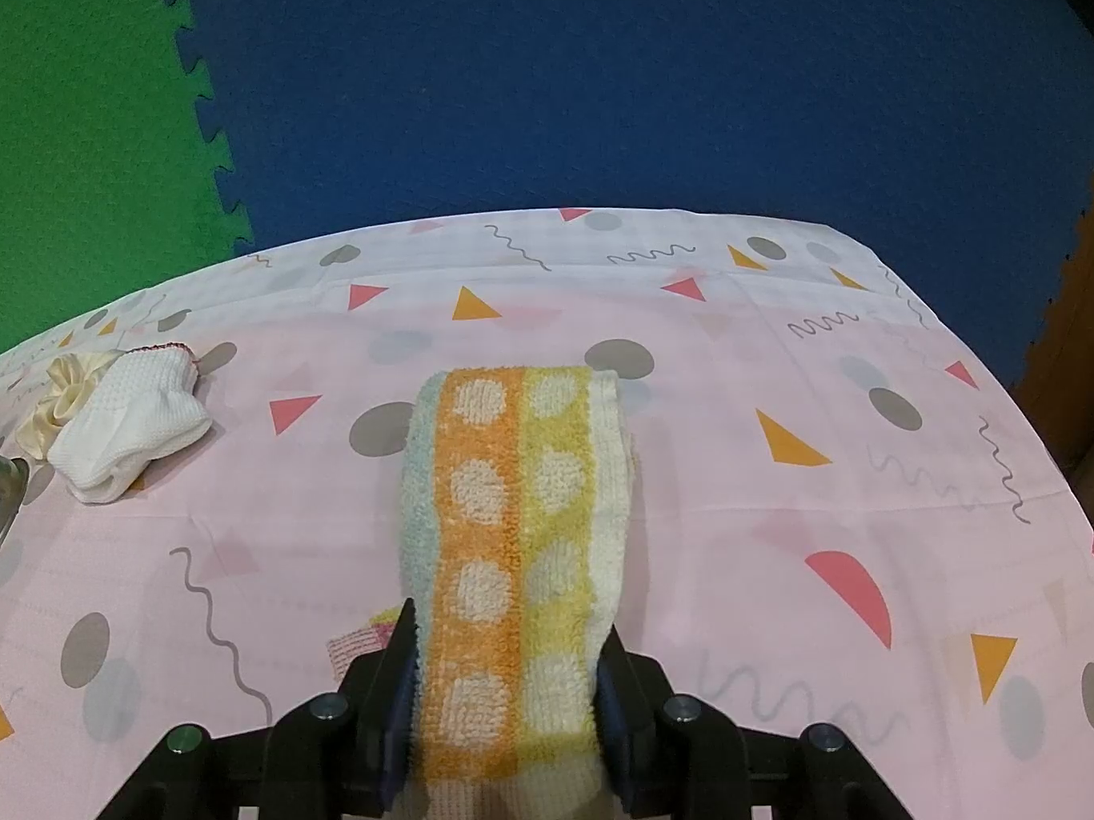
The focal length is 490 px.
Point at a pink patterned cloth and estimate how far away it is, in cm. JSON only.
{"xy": [859, 542], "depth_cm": 13.4}
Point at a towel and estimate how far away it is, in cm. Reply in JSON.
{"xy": [516, 459], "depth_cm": 11.9}
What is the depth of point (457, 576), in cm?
10.3
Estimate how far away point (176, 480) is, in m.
0.179
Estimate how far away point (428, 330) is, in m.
0.233
